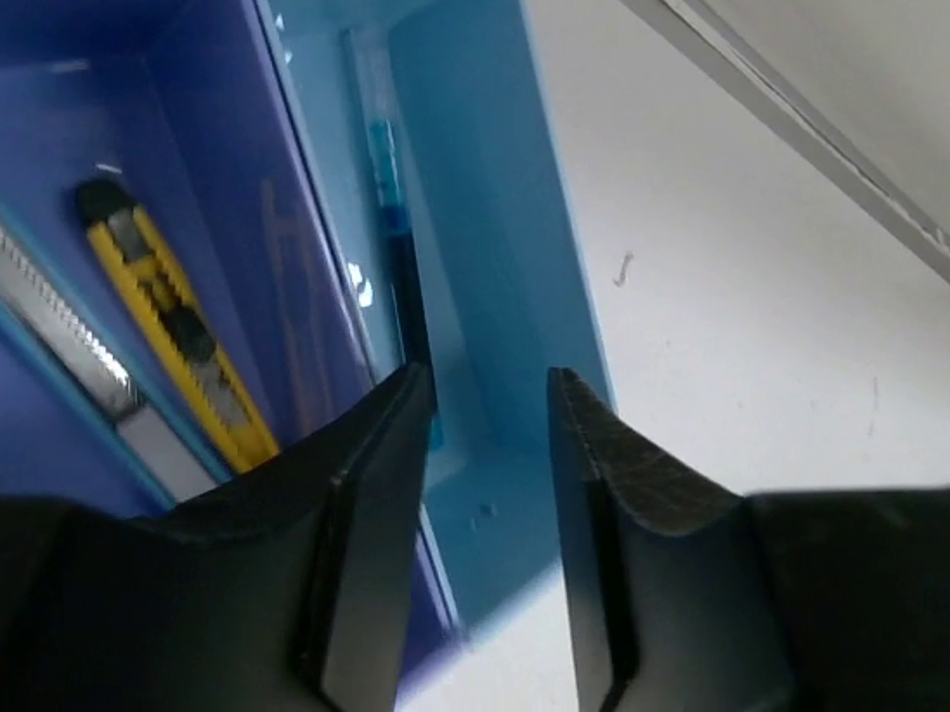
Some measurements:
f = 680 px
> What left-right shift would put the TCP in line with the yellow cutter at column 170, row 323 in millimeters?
86 millimetres left
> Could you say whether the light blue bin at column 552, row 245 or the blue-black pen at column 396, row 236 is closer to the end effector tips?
the light blue bin
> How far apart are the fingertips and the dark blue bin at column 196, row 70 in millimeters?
~100 millimetres
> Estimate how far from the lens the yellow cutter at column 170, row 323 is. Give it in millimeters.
~182 millimetres
